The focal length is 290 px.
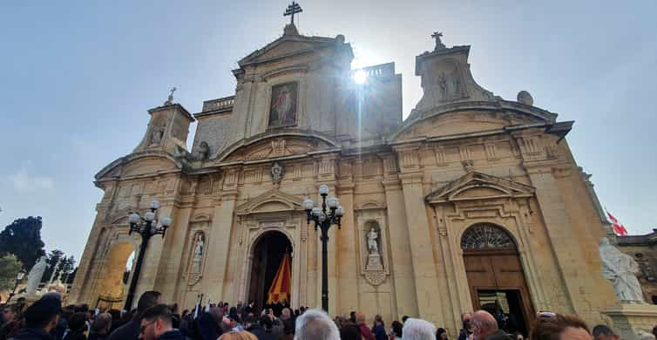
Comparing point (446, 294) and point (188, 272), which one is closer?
point (446, 294)

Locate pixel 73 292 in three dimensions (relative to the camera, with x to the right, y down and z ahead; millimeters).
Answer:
(-11527, 5537, 12891)

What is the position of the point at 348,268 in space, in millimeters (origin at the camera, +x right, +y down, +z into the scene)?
(734, 3703, 10672)

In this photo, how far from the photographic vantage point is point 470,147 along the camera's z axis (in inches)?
443

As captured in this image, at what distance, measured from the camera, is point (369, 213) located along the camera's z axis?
11.5m

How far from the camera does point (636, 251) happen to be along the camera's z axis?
459 inches

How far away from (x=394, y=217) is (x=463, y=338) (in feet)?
19.5

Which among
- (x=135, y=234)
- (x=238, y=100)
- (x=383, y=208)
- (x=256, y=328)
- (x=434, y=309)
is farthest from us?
(x=238, y=100)

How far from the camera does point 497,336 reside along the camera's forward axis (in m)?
2.39

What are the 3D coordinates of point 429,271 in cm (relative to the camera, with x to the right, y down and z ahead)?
(340, 343, 964)

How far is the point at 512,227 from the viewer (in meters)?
9.87

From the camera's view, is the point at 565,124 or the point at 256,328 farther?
the point at 565,124

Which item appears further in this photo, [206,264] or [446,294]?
[206,264]

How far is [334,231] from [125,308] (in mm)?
6875

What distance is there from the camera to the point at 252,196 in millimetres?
13078

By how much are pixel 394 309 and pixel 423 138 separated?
6.41 meters

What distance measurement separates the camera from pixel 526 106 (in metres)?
11.0

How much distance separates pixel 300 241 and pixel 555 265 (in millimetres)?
8718

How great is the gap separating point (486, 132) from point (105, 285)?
59.8 feet

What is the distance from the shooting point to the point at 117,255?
46.4 ft

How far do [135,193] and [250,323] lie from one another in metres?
13.0

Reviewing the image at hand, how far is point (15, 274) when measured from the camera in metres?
32.4

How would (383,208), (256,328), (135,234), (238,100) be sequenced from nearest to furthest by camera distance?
(256,328)
(383,208)
(135,234)
(238,100)
